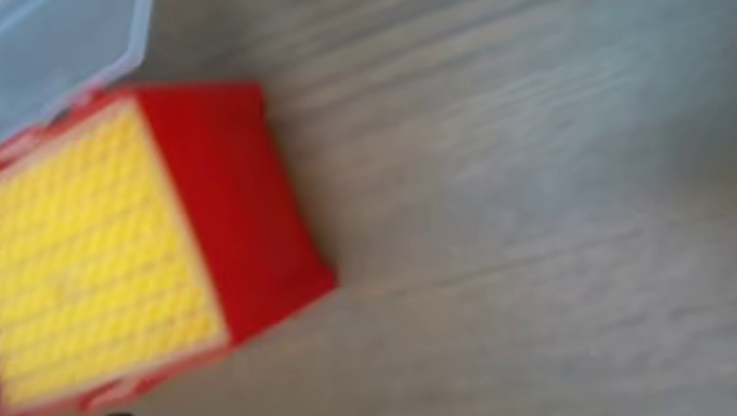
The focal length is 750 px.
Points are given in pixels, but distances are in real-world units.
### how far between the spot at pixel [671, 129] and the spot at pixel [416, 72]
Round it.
roughly 8 centimetres

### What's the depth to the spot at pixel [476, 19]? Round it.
Its depth is about 23 centimetres.

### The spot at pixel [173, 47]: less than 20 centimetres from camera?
No

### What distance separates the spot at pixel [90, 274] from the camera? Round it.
The depth is 26 centimetres.

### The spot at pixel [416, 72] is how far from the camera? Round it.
25 centimetres or so.

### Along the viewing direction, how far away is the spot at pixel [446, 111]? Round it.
The camera is 25 centimetres from the spot at pixel [446, 111].

